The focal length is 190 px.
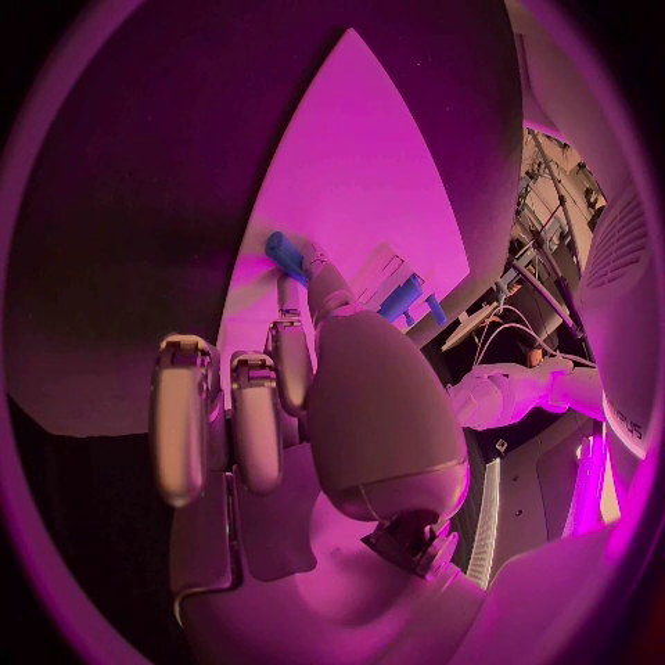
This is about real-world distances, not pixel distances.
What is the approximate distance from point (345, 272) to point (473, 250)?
250 mm

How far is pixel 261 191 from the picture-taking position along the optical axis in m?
0.083

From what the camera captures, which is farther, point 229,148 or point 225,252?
point 225,252

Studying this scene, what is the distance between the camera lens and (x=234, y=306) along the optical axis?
131mm

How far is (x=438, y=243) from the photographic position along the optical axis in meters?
0.184

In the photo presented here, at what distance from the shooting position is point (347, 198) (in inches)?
4.17

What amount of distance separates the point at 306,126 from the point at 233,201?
4.8 cm

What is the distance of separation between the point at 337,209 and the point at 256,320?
98 millimetres

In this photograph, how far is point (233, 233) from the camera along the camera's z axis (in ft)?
0.310

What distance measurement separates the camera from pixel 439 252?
0.659 feet

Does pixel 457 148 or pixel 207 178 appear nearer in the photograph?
pixel 207 178

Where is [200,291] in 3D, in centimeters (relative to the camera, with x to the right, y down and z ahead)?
(-8.8, -2.2, 11.0)

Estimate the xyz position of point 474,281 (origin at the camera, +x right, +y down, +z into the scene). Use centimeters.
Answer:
(37.6, -10.1, 38.5)

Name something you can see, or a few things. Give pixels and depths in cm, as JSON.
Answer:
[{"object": "small blue peg", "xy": [286, 258], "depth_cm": 10.6}]

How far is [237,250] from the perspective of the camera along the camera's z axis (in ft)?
0.337

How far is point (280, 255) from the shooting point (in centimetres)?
10.3

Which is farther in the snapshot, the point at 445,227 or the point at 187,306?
the point at 445,227

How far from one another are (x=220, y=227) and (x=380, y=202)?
105 millimetres
